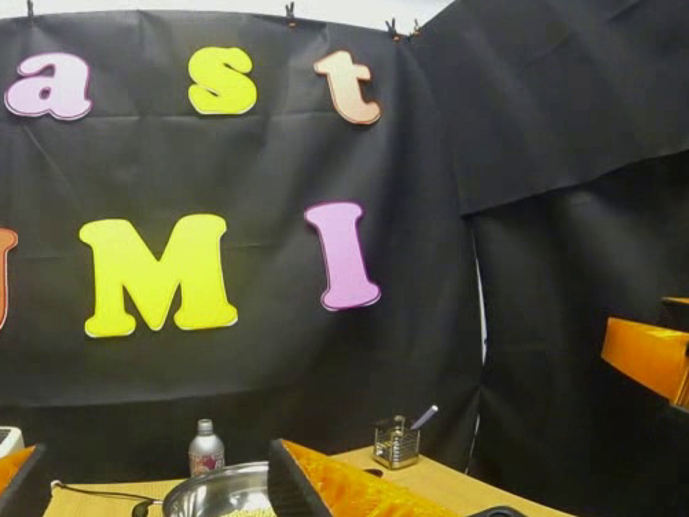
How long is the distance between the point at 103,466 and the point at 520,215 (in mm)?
1241

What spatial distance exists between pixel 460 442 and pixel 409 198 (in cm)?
77.8

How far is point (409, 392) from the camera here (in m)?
1.072

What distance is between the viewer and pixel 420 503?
106mm

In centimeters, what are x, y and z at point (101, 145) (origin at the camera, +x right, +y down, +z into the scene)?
(-55.1, -31.3, 88.2)

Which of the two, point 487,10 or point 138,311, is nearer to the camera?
point 138,311

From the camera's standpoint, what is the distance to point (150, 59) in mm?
1002

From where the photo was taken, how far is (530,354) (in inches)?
42.95

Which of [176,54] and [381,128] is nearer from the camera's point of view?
[176,54]

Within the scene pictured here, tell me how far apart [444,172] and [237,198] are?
0.632 metres

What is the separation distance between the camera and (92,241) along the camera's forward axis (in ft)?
2.743

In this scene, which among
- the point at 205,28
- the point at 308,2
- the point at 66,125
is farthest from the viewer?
the point at 308,2

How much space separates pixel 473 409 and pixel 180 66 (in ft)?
4.447

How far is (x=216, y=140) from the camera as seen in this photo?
3.427 feet

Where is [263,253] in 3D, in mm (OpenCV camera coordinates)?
(-194, -13, 1044)

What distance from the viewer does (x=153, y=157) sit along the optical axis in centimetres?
94.9

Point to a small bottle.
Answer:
(205, 444)

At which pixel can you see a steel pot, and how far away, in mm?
[213, 503], 488 mm

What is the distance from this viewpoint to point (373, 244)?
1.141 metres

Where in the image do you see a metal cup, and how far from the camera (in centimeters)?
(395, 439), 76.8 centimeters
